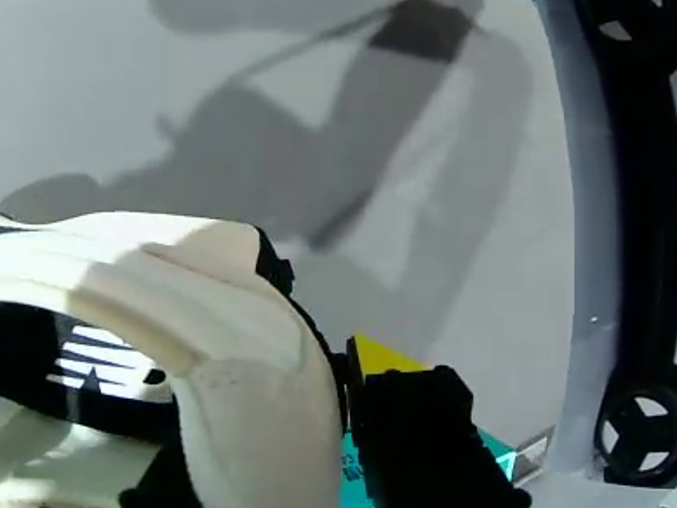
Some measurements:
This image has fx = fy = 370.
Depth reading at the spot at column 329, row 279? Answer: 39.1 centimetres or so.
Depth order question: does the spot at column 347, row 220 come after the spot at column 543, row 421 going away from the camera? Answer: no
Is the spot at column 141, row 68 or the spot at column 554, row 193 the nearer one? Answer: Looks like the spot at column 141, row 68.
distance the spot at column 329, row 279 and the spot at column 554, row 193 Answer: Just about 38.1 centimetres.
